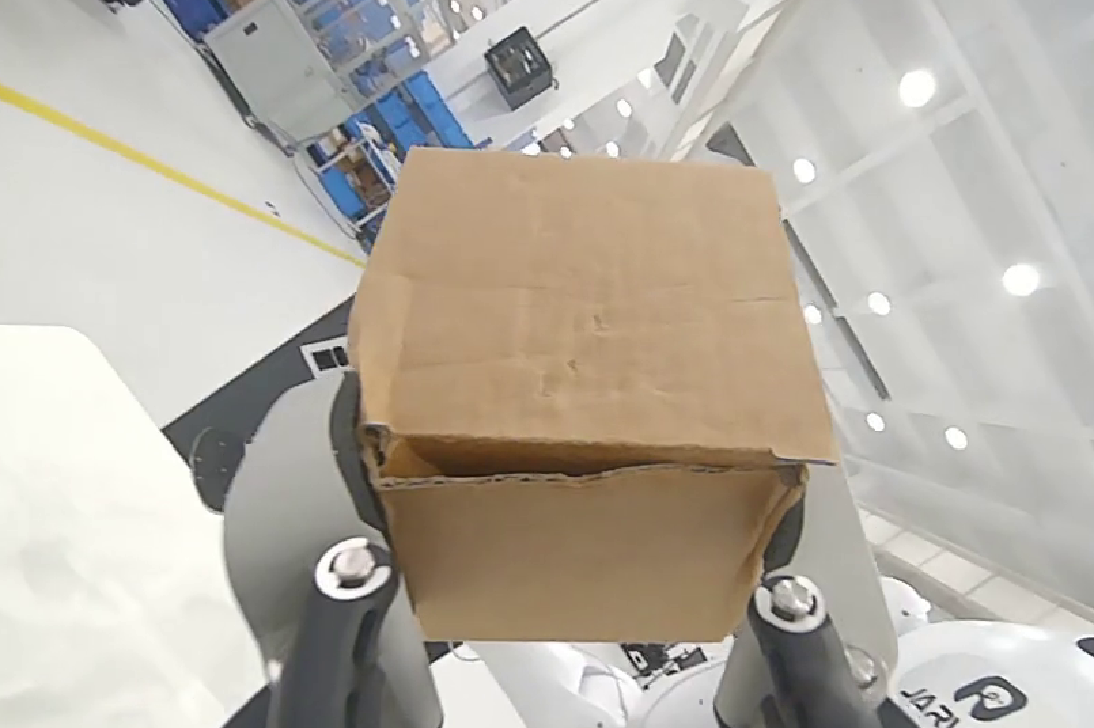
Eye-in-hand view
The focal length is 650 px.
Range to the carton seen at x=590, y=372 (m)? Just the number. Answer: 0.106
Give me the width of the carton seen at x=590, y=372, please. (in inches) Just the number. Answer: 2.9
